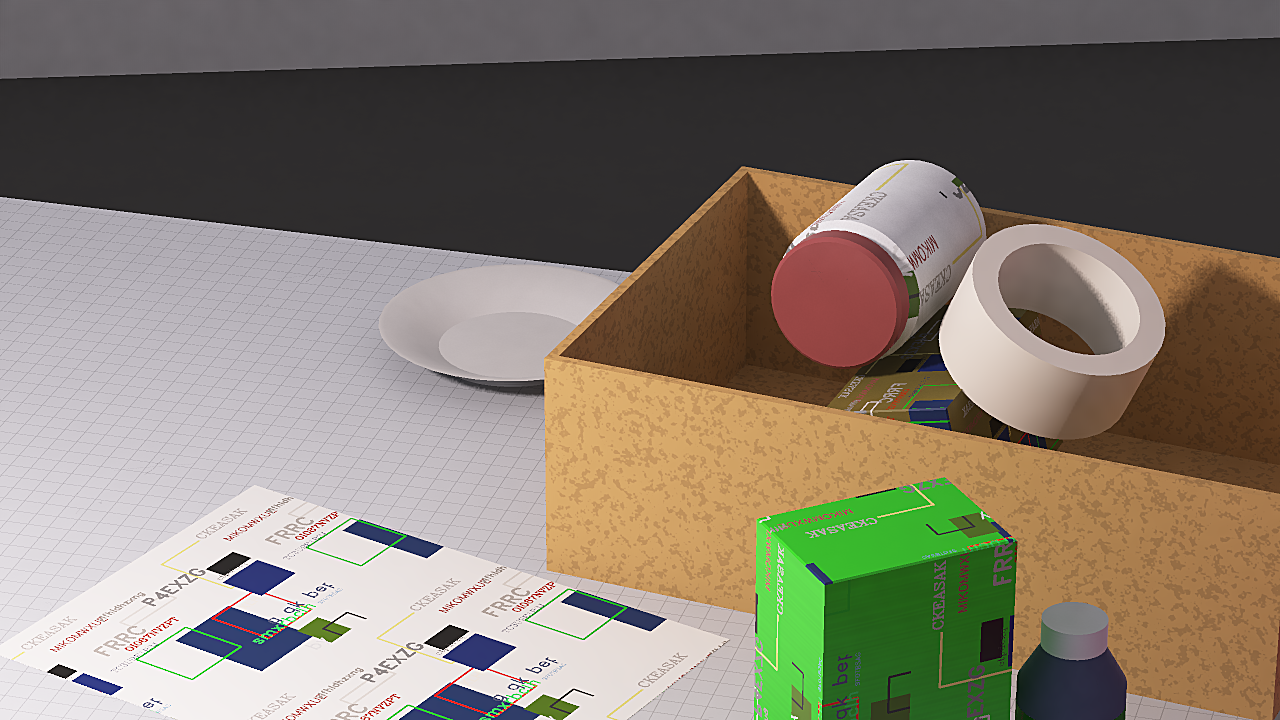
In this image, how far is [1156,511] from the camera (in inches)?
79.12

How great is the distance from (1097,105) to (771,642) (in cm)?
274.4

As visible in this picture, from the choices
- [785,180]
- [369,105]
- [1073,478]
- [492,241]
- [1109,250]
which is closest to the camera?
[1073,478]

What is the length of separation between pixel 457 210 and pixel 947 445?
2.315m

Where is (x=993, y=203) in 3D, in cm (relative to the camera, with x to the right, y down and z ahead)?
(36.0, -15.9, 433.9)

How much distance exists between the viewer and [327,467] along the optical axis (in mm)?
2269

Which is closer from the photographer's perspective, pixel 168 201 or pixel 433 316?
pixel 433 316

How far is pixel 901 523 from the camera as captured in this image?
1.874 m

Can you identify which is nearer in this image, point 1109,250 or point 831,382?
point 1109,250

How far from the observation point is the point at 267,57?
4.655 meters

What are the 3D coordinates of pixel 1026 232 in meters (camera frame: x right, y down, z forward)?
(0.195, -0.064, 2.157)

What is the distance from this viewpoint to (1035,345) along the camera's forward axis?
6.890 feet

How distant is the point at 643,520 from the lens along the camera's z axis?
6.991 ft

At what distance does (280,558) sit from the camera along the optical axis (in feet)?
7.147

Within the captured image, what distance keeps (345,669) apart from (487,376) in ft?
1.000

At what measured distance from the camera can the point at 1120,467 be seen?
6.593 feet

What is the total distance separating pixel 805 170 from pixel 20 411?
2159mm
